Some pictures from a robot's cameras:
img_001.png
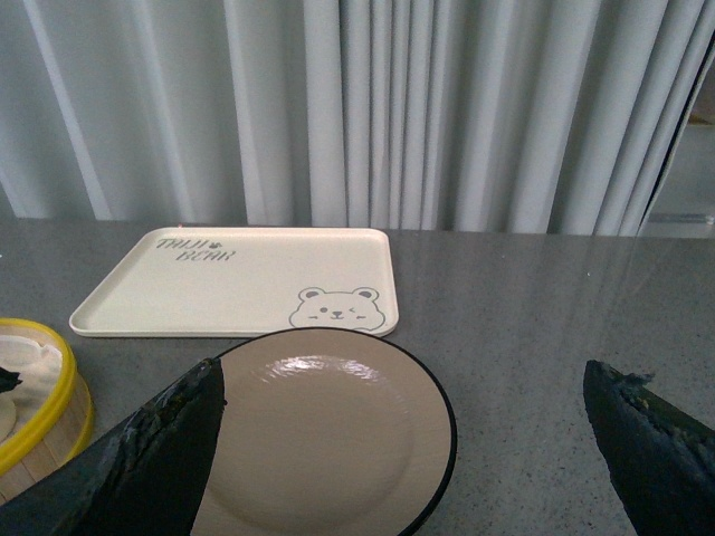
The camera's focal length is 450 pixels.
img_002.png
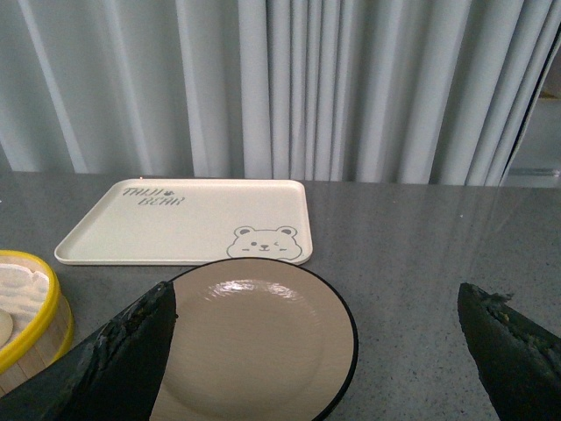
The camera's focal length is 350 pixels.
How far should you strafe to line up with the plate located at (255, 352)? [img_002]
Roughly 3.4 cm left for the plate located at (255, 352).
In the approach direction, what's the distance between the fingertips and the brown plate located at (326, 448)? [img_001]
The brown plate located at (326, 448): 16.0 cm.
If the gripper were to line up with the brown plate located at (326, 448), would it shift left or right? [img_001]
The answer is left.
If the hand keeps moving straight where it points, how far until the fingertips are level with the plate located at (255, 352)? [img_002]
Roughly 16.0 cm.
